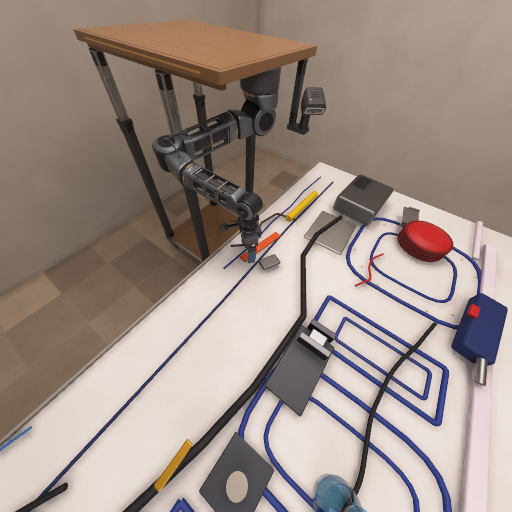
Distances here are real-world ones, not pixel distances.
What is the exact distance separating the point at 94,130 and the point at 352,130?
2.239m

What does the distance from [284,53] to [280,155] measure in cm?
221.5

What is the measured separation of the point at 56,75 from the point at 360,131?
7.754 ft

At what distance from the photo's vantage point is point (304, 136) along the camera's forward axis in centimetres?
248.6

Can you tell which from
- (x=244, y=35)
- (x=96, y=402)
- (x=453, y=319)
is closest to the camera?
(x=96, y=402)

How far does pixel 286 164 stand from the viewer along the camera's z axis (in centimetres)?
274.0

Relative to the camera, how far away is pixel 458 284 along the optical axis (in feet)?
2.815

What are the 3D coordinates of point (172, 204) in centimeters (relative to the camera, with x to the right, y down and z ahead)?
(-85.4, -52.7, 216.8)

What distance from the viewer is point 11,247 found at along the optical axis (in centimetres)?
140.3

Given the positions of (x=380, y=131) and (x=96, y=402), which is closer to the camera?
(x=96, y=402)

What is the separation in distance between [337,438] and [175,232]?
1.631 metres

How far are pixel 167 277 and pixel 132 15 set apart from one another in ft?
5.545

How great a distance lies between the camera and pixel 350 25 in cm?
170.5

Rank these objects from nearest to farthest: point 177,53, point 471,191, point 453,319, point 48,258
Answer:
point 177,53
point 453,319
point 48,258
point 471,191

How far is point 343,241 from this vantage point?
95.3cm

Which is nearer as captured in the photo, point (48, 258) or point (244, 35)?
point (244, 35)

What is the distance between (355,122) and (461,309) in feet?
6.610

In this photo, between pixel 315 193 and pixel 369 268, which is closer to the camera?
pixel 369 268

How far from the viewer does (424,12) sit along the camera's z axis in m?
1.457

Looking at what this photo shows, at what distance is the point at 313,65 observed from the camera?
201.3 centimetres

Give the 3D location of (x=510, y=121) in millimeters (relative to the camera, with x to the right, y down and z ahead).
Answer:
(1833, -968, 1526)

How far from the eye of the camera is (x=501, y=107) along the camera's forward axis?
151.2 cm

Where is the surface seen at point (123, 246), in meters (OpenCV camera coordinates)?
(-1.134, -0.081, 1.815)
